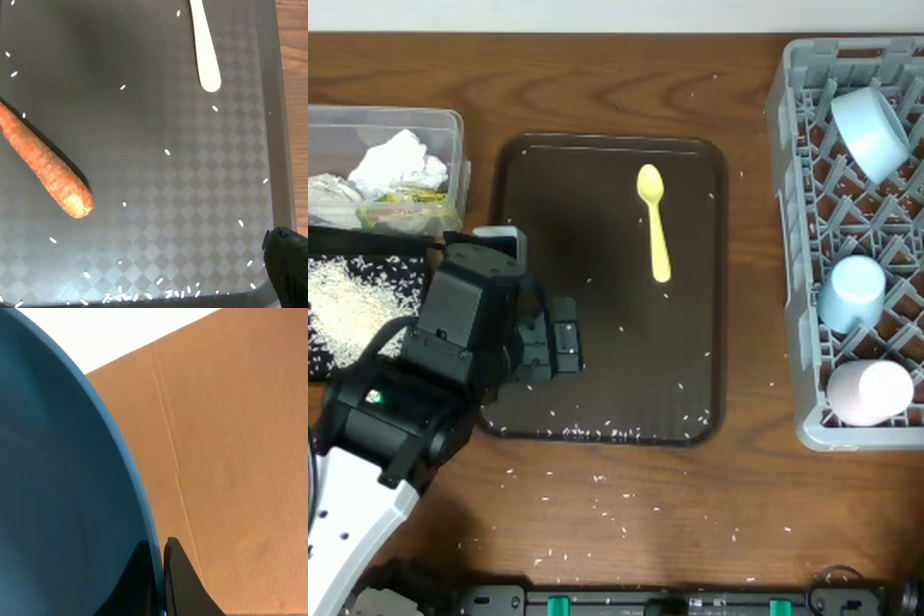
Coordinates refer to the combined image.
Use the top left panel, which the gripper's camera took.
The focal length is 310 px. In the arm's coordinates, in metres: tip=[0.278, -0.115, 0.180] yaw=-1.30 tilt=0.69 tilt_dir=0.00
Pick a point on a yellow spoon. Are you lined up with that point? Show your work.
Yellow spoon: pixel (200, 19)
Where the gripper would land if it went straight down: (71, 216)
Error right in the image ≈ 0.127 m
Error up in the image ≈ 0.198 m
Image right, in the arm's axes = (cos(yaw), sin(yaw)) = (cos(-1.30), sin(-1.30)) = (0.267, -0.964)
Image up, in the arm's axes = (-sin(yaw), cos(yaw)) = (0.964, 0.267)
Move = error right × image right + error up × image up = 0.127 × (0.267, -0.964) + 0.198 × (0.964, 0.267) = (0.225, -0.070) m
Goal = tip + move = (0.278, -0.115) + (0.225, -0.070) = (0.503, -0.185) m
Distance to move = √(0.225² + (-0.070)²) = 0.236 m
Lined up (within 0.02 m)? 0.236 ≥ 0.02, so no
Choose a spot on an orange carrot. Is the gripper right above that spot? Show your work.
Orange carrot: pixel (40, 157)
Where the gripper would land if it went straight down: (71, 216)
Error right in the image ≈ -0.026 m
Error up in the image ≈ 0.047 m
Image right, in the arm's axes = (cos(yaw), sin(yaw)) = (cos(-1.30), sin(-1.30)) = (0.267, -0.964)
Image up, in the arm's axes = (-sin(yaw), cos(yaw)) = (0.964, 0.267)
Move = error right × image right + error up × image up = -0.026 × (0.267, -0.964) + 0.047 × (0.964, 0.267) = (0.038, 0.038) m
Goal = tip + move = (0.278, -0.115) + (0.038, 0.038) = (0.316, -0.077) m
Distance to move = √(0.038² + 0.038²) = 0.054 m
Lined up (within 0.02 m)? 0.054 ≥ 0.02, so no
